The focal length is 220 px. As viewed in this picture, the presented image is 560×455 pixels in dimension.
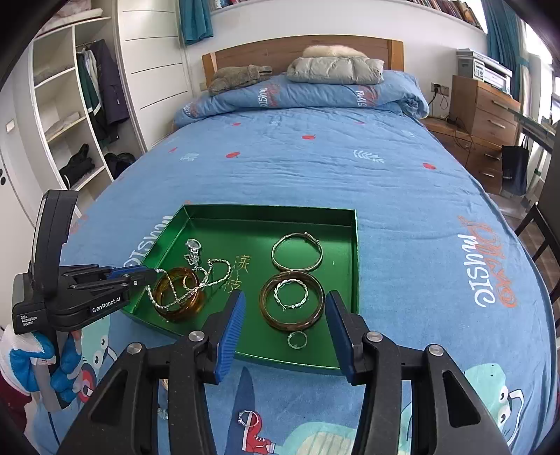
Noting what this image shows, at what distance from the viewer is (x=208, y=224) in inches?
14.02

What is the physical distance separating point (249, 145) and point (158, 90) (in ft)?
4.19

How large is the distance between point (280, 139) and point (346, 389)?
2.231 feet

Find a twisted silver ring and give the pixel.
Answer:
(291, 295)

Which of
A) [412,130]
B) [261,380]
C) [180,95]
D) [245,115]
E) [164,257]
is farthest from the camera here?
[180,95]

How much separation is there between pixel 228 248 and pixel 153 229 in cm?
19.3

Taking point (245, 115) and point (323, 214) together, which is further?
point (245, 115)

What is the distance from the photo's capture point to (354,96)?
0.92 meters

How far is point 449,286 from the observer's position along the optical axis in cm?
22.4

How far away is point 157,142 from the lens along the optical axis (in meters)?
1.29

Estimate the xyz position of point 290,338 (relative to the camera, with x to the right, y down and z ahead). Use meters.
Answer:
(0.006, 0.106, 0.212)

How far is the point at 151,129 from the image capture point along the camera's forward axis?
1.19m

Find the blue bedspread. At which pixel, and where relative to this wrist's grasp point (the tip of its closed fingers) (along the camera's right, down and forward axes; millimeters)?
(315, 168), offset (69, -200, 352)

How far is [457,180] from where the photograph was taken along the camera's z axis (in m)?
0.42

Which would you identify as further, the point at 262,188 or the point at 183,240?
the point at 262,188

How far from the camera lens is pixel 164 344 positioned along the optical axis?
215mm

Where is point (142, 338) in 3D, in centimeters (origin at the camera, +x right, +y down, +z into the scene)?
(-19.1, 13.4, 21.9)

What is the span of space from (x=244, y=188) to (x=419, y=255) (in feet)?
1.16

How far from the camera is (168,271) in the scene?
0.27 meters
